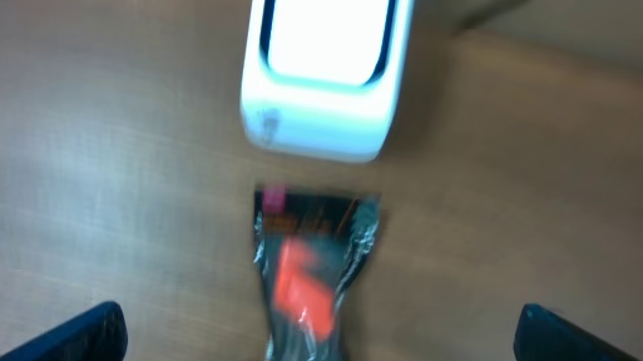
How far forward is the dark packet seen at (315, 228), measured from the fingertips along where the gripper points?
15.8 cm in the pointing direction.
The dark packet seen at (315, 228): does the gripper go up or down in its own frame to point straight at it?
It's down.
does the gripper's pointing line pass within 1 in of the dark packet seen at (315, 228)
No
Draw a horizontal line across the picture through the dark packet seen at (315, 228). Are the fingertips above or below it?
In the picture, the fingertips are below the dark packet seen at (315, 228).
